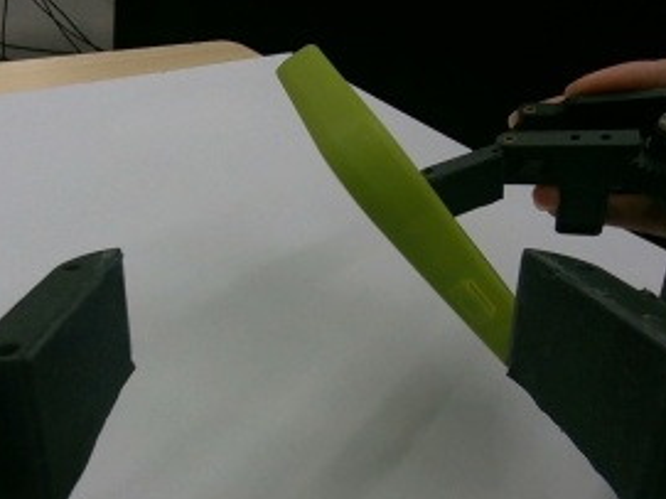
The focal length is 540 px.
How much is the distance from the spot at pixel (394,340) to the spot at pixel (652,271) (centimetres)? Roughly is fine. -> Best guess: 29 cm.
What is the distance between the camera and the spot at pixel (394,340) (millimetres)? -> 308 mm, roughly.
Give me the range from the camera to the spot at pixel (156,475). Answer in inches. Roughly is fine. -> Its depth is about 8 in.
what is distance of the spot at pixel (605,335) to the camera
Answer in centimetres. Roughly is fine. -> Roughly 8 cm.
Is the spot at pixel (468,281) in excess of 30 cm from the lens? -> no
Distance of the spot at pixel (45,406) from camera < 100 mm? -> yes
